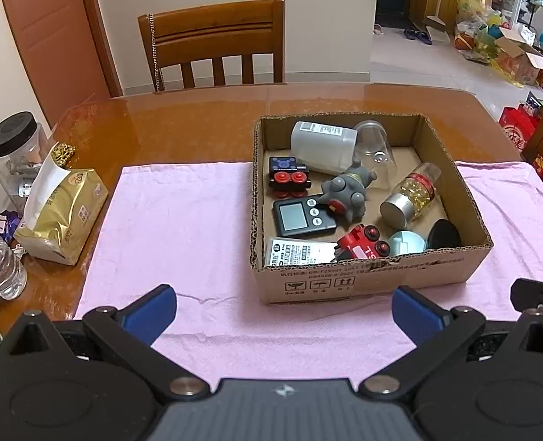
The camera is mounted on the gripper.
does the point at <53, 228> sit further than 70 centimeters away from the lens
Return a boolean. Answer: False
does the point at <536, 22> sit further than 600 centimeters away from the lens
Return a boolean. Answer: False
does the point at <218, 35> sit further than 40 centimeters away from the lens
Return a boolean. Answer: True
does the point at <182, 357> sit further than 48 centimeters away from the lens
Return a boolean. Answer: False
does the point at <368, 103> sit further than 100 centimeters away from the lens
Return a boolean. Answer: False
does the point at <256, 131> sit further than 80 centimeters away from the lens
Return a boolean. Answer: False
